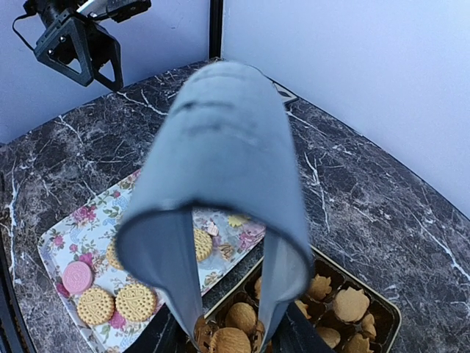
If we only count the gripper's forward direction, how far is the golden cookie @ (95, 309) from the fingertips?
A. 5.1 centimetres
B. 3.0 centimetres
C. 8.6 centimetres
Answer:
C
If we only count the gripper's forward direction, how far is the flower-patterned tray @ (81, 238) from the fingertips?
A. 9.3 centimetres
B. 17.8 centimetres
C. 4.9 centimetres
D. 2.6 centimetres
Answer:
B
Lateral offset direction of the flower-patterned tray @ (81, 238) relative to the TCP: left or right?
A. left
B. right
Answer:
A
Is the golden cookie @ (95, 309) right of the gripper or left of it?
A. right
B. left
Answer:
B
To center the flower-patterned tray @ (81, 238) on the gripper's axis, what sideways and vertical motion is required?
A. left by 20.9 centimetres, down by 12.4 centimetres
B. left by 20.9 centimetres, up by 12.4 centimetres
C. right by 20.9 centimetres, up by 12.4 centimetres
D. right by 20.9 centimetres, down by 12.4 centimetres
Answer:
A
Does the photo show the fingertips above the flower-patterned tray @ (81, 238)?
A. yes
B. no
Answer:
B
